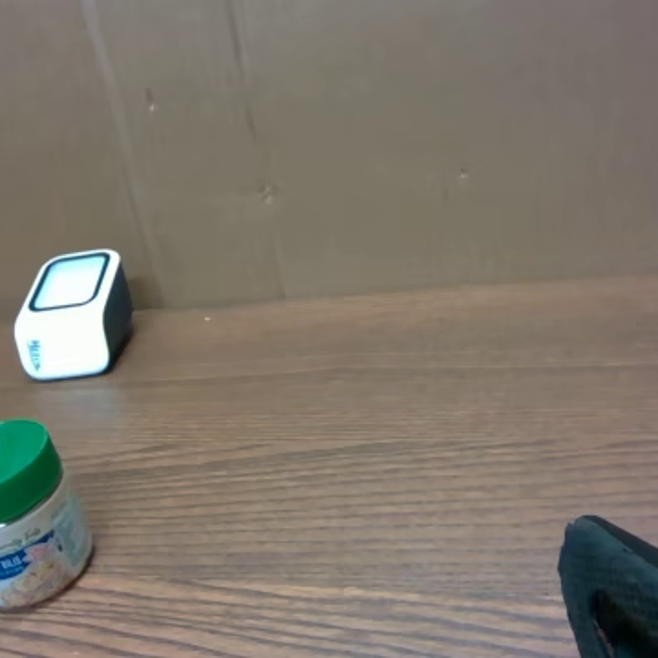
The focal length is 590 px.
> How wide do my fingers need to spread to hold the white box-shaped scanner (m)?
0.116 metres
